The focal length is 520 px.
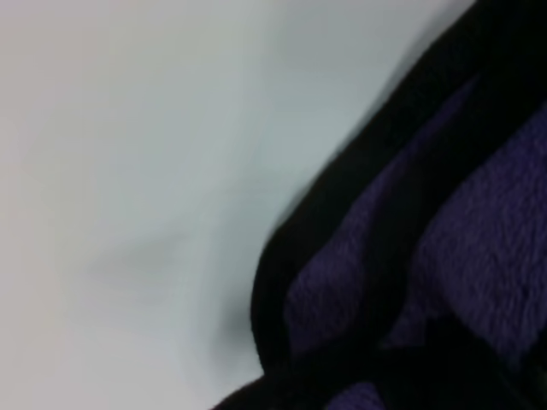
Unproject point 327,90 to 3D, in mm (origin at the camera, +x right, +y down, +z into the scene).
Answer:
(13, -27, 119)

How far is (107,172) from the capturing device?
0.424 ft

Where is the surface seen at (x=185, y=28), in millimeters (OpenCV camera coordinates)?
(-19, -41, 119)

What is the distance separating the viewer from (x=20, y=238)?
136 mm

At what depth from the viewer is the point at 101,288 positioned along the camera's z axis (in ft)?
0.45

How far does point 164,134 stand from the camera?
12.6 cm

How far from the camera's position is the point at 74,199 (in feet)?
0.43

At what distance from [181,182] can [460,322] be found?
0.07m

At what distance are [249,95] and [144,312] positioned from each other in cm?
6.3

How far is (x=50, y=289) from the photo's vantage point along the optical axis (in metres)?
0.14

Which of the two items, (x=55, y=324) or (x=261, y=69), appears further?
(x=55, y=324)

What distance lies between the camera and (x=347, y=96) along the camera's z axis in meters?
0.12

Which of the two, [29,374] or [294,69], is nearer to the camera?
[294,69]

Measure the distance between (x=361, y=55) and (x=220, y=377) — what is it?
0.09 meters

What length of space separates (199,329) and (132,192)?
4.0 cm

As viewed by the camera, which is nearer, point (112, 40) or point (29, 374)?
point (112, 40)

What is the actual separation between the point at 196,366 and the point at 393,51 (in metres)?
0.09

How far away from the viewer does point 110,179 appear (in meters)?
0.13

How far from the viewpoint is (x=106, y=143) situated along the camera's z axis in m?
0.13

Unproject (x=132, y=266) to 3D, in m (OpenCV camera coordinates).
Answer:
(-0.035, 0.015, 0.135)

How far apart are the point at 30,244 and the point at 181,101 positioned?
2.19 inches
